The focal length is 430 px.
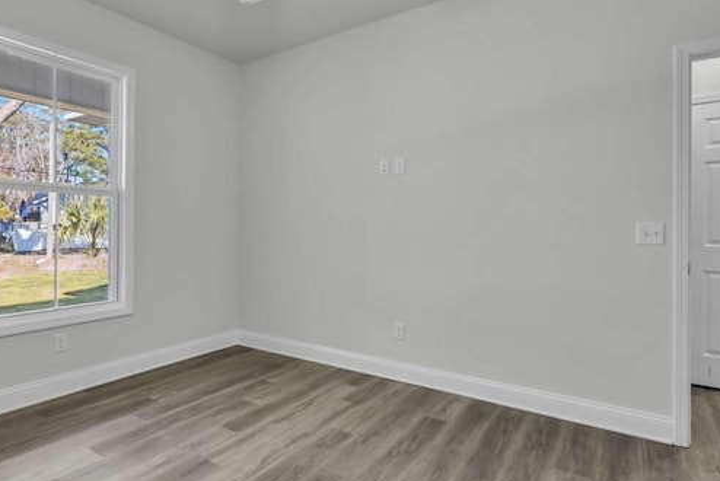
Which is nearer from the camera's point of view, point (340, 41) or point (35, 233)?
point (35, 233)

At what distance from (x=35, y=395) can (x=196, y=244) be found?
1.62m

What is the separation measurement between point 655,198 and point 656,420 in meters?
1.23

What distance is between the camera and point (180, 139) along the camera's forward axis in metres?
3.71

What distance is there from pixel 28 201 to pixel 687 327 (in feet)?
13.4

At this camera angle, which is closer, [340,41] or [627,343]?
[627,343]

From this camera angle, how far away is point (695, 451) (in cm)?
241

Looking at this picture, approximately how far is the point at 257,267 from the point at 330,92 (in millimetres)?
1780

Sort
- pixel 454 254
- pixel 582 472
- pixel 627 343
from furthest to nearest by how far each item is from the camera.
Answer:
pixel 454 254 → pixel 627 343 → pixel 582 472

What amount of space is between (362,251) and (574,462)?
1970 mm

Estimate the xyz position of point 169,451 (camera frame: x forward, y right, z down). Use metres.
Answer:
(2.26, -1.00, 1.10)

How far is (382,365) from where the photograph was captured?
136 inches

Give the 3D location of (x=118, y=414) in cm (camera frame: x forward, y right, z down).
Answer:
(267, -151, 109)

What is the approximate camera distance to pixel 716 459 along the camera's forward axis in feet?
7.61

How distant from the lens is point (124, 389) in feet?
10.1

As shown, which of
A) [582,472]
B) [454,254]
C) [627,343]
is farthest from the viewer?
[454,254]

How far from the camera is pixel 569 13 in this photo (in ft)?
8.89

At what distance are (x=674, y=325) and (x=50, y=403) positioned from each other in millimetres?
3834

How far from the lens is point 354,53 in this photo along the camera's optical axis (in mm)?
3537

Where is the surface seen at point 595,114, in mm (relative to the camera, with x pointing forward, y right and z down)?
(2662, 1412, -763)

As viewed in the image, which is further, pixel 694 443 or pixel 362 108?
pixel 362 108

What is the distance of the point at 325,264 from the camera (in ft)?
12.4

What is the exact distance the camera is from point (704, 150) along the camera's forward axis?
337 cm
